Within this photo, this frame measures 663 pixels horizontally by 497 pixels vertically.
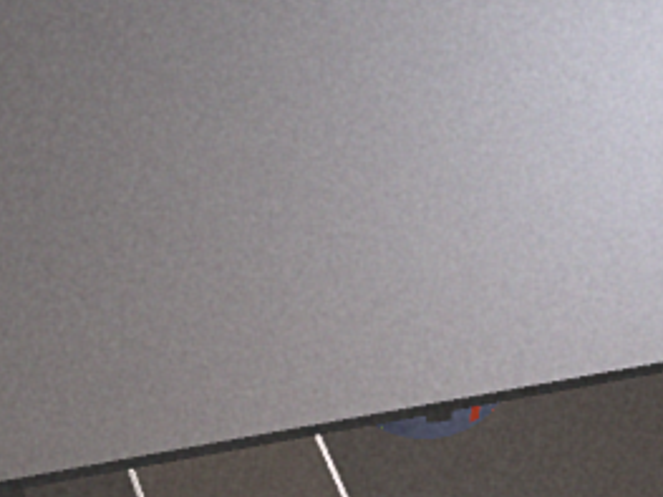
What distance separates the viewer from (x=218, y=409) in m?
0.275

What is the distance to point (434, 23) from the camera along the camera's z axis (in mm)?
339

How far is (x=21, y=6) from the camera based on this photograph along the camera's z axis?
349 mm

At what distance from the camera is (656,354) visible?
10.95 inches
